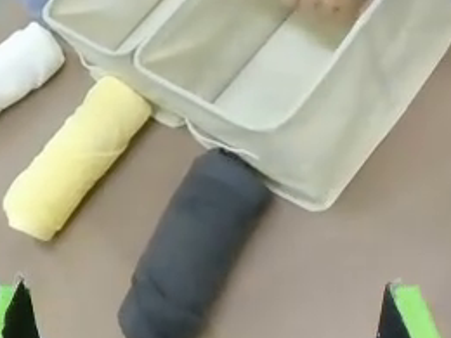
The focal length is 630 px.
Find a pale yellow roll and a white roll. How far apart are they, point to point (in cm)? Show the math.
Pale yellow roll: at (85, 148), depth: about 74.0 cm
White roll: at (26, 59), depth: about 92.2 cm
Difference in the image plane: about 16.8 cm
Depth difference = 92.2 - 74.0 = 18.2 cm
Total distance = sqrt(difference in the image plane^2 + depth difference^2) = sqrt(16.8^2 + 18.2^2) = 24.8 cm
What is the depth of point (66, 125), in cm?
76.0
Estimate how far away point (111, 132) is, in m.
0.750
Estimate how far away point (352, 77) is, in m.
0.551
